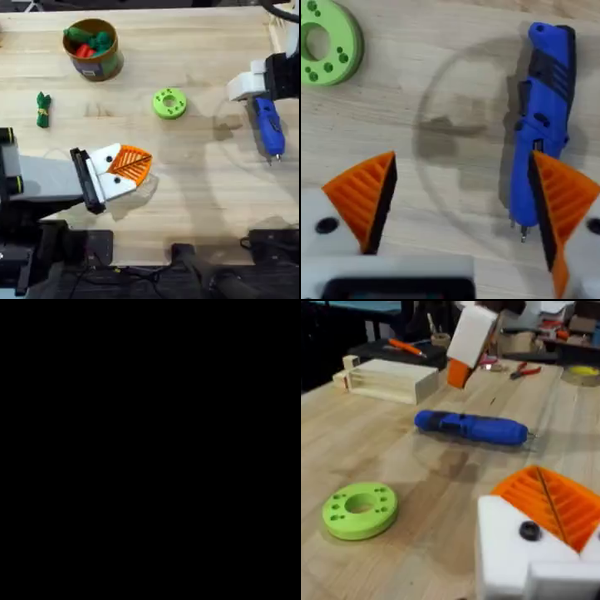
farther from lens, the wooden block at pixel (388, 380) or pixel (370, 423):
the wooden block at pixel (388, 380)
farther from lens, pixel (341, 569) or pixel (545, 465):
pixel (545, 465)
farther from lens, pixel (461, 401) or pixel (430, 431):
pixel (461, 401)
